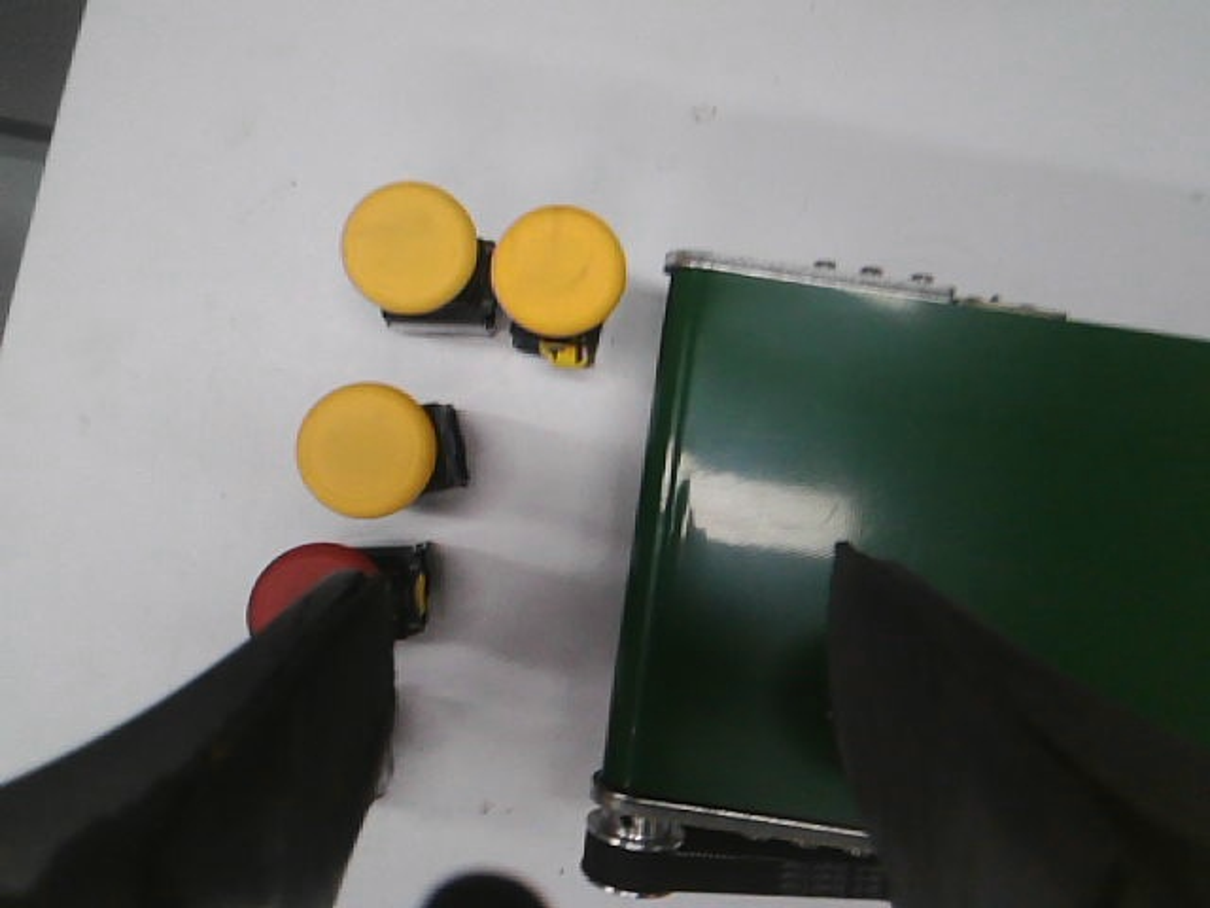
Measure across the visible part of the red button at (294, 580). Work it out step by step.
Physical size: about 3.2 cm
Endpoints: (247, 604), (356, 550)
Size in the image = sqrt((356 - 247)^2 + (604 - 550)^2) = 122 px
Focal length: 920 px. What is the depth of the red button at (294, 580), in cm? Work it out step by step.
Depth = focal length * physical size / size in the image = 920 * 3.2 / 122 = 24.1 cm
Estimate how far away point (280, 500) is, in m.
0.329
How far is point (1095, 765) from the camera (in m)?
0.069
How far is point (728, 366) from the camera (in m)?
0.263
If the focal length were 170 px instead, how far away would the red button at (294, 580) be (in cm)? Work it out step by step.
Depth = focal length * physical size / size in the image = 170 * 3.2 / 122 = 4.5 cm
